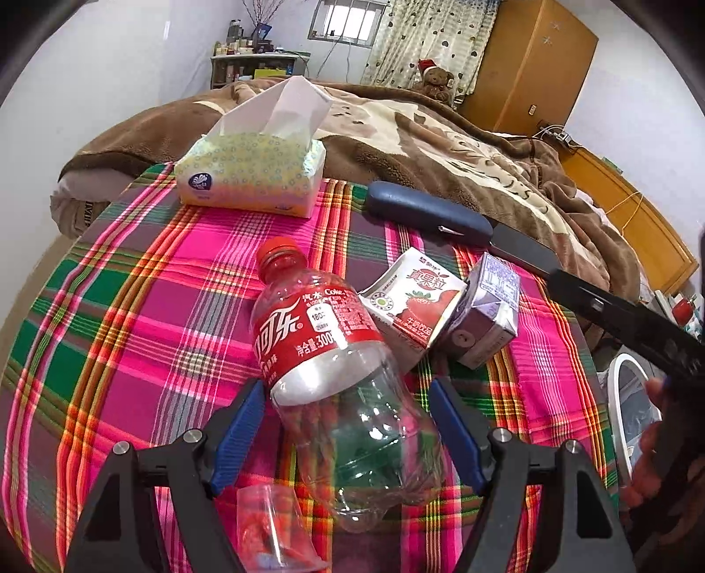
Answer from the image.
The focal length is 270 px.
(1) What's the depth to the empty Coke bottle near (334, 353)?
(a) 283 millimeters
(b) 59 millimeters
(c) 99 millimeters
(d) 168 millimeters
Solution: c
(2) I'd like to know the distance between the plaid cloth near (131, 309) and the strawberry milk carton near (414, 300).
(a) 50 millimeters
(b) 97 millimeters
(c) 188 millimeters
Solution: c
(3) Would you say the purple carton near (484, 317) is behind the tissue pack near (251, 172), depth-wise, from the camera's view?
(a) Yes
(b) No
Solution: b
